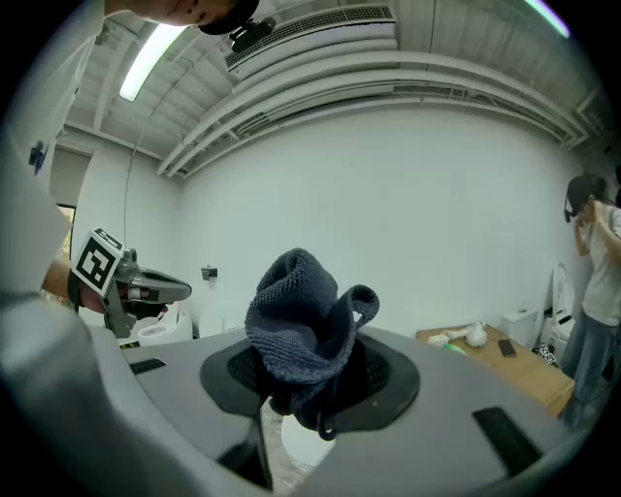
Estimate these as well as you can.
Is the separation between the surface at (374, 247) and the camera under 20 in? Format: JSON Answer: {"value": false}
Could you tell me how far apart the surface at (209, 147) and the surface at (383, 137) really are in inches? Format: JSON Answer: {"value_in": 98.0}
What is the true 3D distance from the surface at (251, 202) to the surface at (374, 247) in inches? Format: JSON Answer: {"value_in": 45.8}
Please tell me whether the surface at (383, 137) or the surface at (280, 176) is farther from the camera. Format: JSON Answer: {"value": "surface at (280, 176)"}
